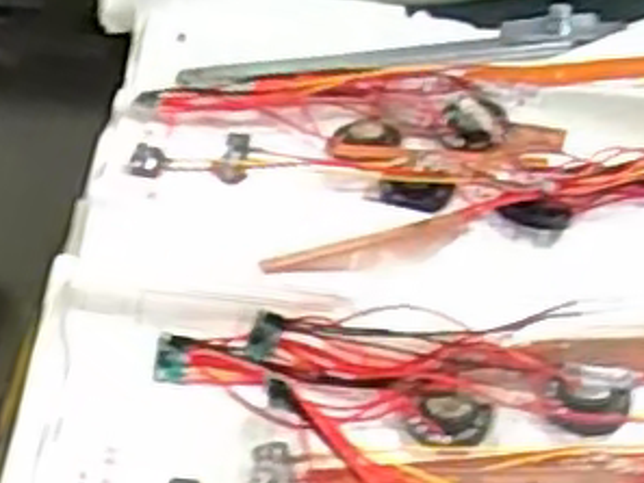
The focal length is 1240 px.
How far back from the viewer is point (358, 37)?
568 mm

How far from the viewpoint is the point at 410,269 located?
1.375 feet

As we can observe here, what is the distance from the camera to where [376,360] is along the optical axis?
1.305 feet

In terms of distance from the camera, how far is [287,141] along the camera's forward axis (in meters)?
0.49

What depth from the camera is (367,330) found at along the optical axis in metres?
0.40

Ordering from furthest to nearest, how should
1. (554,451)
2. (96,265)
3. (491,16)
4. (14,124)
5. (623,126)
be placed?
(14,124) > (491,16) > (623,126) > (96,265) > (554,451)

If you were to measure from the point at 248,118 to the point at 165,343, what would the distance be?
132mm

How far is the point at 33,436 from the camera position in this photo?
1.240ft

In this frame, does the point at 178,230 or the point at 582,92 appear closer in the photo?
the point at 178,230

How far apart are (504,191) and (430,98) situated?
70 millimetres

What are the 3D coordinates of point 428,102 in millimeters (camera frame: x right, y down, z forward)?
(42, -55, 495)

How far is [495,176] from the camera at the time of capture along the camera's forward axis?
44.7 cm

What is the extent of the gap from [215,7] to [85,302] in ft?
0.68

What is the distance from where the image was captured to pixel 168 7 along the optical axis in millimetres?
554

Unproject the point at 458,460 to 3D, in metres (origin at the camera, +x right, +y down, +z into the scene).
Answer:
(0.042, 0.067, 0.379)

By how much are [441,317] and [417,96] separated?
0.414 ft

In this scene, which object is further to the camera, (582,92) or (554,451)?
(582,92)

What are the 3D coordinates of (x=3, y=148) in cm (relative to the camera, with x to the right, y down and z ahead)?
(-41.5, -12.1, 161.6)

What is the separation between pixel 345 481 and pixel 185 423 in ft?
0.18

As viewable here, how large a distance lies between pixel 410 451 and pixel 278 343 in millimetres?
56

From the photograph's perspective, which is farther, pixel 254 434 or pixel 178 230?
pixel 178 230

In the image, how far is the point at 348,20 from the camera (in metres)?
0.57

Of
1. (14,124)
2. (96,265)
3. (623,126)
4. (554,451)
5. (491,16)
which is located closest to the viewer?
(554,451)
